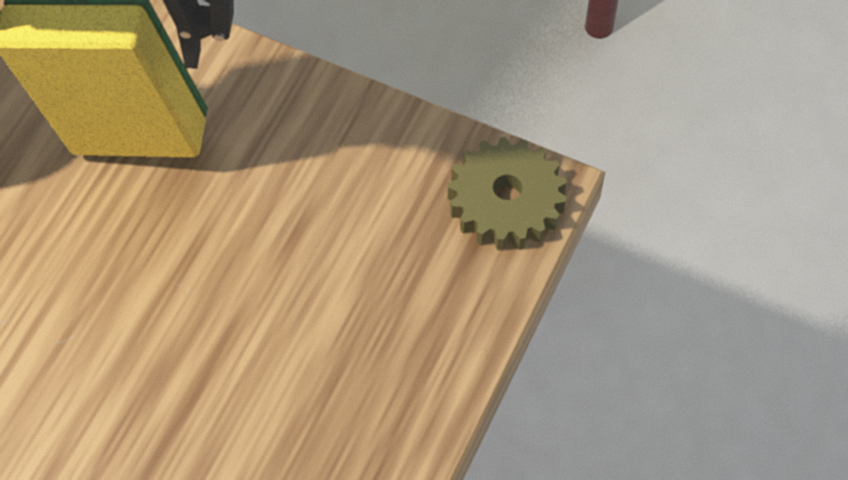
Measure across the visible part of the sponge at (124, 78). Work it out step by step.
Real span ~ 8.3 cm
Edge pixels: (17, 78), (191, 78)
Span in pixels = 191 - 17 = 174 px
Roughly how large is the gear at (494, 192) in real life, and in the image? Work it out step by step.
Real span ~ 5.8 cm
Edge pixels: (448, 189), (565, 198)
Span in pixels = sqrt((565 - 448)**2 + (198 - 189)**2) = 117 px
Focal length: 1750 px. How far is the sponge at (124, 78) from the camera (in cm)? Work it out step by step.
Depth = focal length * real span / span in pixels = 1750 * 8.3 / 174 = 83.5 cm
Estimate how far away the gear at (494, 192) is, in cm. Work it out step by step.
Depth = focal length * real span / span in pixels = 1750 * 5.8 / 117 = 86.8 cm
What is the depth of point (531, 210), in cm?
86.3
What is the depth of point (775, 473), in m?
1.466
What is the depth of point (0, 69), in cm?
91.4
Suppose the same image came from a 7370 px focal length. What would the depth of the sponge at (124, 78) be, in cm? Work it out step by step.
Depth = focal length * real span / span in pixels = 7370 * 8.3 / 174 = 351.6 cm
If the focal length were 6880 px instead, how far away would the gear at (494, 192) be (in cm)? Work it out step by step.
Depth = focal length * real span / span in pixels = 6880 * 5.8 / 117 = 341.1 cm
